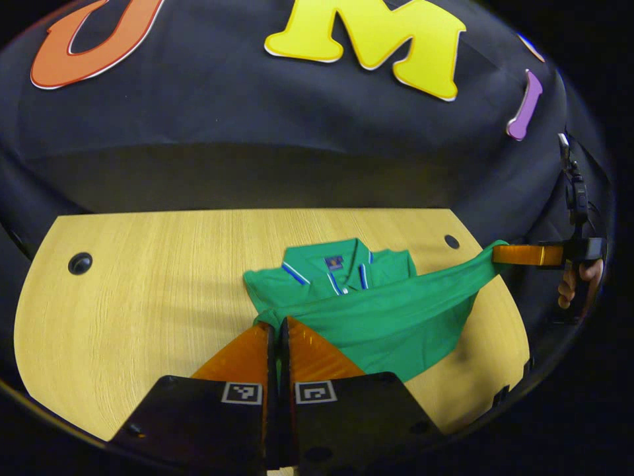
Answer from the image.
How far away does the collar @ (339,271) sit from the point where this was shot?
0.374 metres
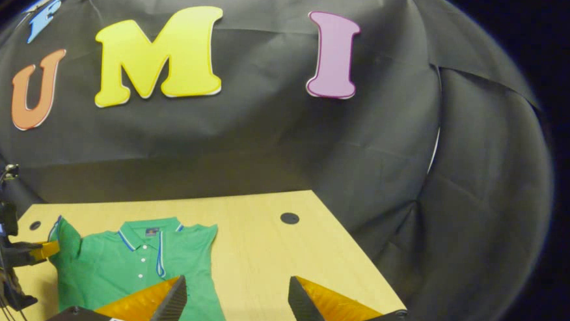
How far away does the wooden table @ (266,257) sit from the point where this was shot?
0.412 metres
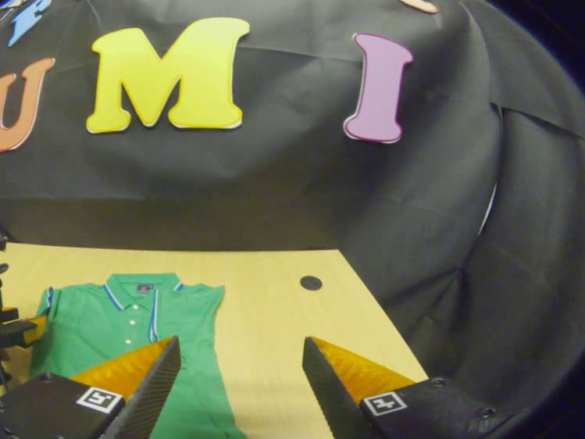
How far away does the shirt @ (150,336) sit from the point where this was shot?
0.327 metres
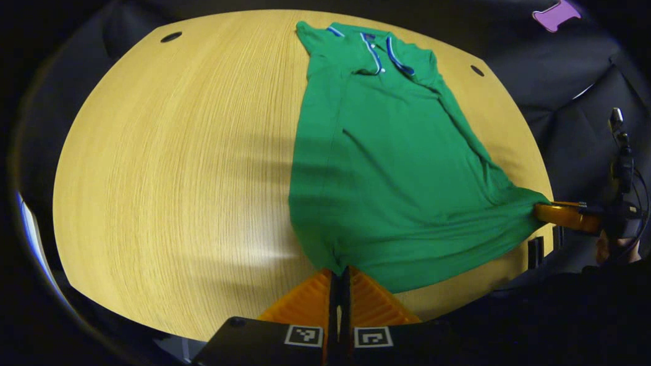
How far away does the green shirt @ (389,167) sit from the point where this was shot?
0.203 metres
